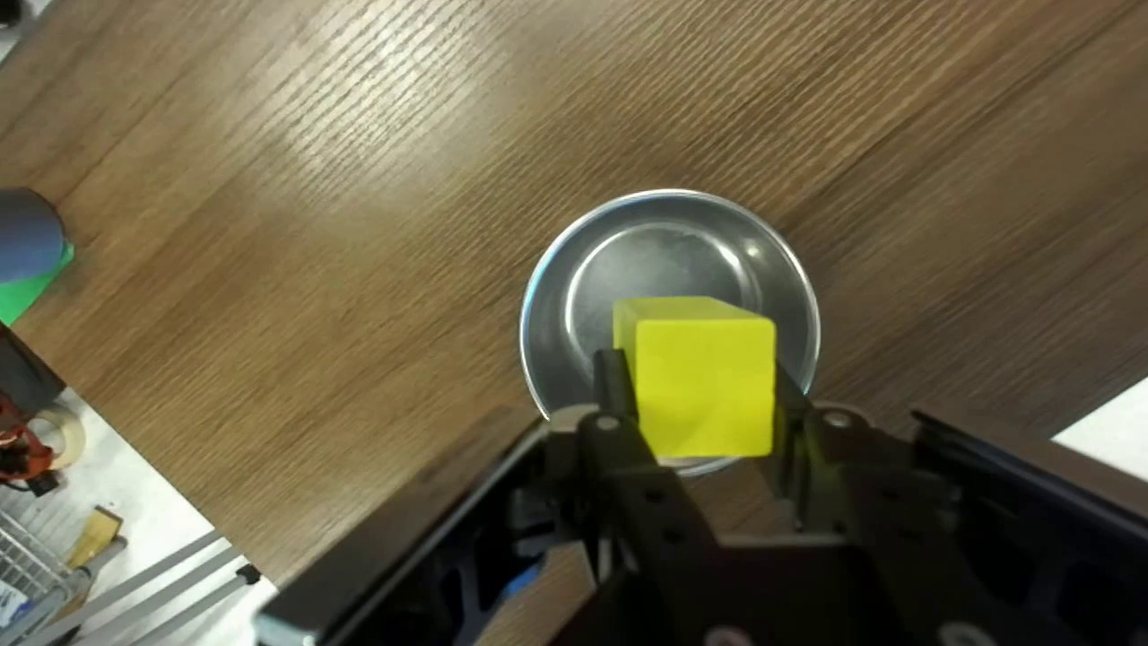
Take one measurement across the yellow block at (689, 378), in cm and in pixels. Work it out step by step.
Real size ≈ 3.3 cm
Edge pixels: (631, 379), (776, 377)
Size in pixels = √((776 − 631)² + (379 − 377)²) = 145 px
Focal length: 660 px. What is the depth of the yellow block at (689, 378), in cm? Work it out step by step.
Distance = focal length × real size / size in pixels = 660 × 3.3 / 145 = 15.0 cm
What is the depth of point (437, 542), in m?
0.093
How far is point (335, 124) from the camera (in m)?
0.297
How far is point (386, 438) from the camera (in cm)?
33.6
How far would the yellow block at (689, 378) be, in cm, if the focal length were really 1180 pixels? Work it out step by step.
Distance = focal length × real size / size in pixels = 1180 × 3.3 / 145 = 26.9 cm
